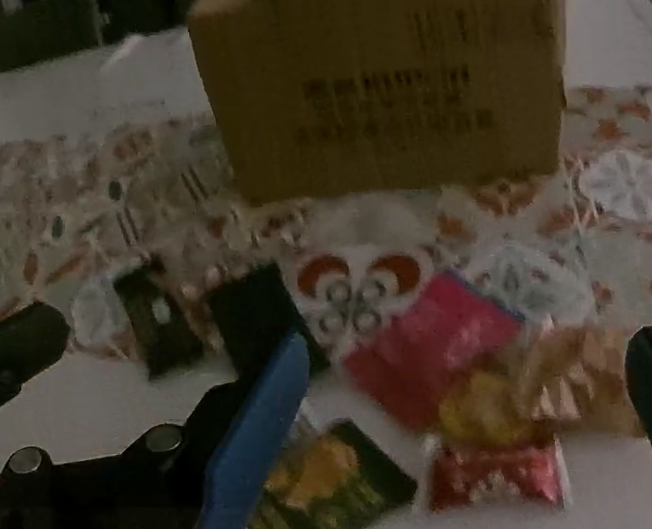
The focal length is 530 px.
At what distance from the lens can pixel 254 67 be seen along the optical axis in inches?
11.87

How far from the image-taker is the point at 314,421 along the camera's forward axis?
0.840 feet

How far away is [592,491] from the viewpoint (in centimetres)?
19.2

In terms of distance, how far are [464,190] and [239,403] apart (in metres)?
0.283

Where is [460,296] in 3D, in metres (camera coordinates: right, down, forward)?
(0.068, 0.017, 0.262)

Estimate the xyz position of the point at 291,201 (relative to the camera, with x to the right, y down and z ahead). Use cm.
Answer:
(-2.6, -4.5, 38.0)

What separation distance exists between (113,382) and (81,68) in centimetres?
65.3

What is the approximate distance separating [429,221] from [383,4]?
0.140 m

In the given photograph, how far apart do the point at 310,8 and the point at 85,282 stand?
25.8 cm

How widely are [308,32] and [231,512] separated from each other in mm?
263

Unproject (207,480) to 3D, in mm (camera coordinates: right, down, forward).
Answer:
(-21, 34, 78)

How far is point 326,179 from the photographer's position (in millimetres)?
362

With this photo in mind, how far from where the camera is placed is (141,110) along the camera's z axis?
0.565 metres

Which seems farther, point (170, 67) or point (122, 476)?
point (170, 67)

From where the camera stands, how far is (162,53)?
2.283 feet

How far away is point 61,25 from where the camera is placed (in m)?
0.835

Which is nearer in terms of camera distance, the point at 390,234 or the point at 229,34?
the point at 229,34

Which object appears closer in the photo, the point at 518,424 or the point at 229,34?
the point at 518,424

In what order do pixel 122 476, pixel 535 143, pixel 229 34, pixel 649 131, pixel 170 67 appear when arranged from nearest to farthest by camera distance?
pixel 122 476, pixel 229 34, pixel 535 143, pixel 649 131, pixel 170 67

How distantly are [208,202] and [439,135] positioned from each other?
189 mm

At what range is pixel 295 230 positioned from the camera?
0.359m

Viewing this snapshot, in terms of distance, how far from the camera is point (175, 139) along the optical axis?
49.3cm

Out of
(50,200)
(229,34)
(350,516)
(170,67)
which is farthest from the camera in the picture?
(170,67)
